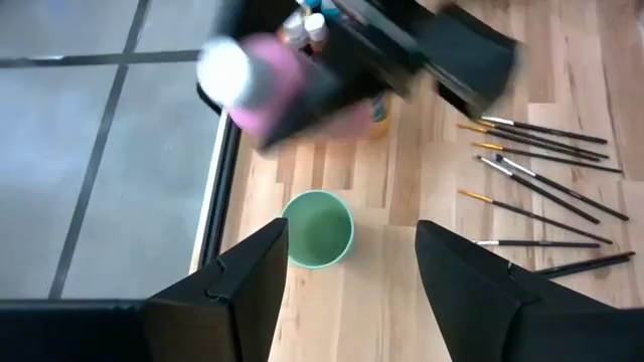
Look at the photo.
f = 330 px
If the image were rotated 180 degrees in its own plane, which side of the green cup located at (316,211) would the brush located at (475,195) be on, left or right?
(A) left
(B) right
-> A
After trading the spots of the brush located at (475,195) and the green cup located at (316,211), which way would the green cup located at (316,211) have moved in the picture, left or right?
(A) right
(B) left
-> A
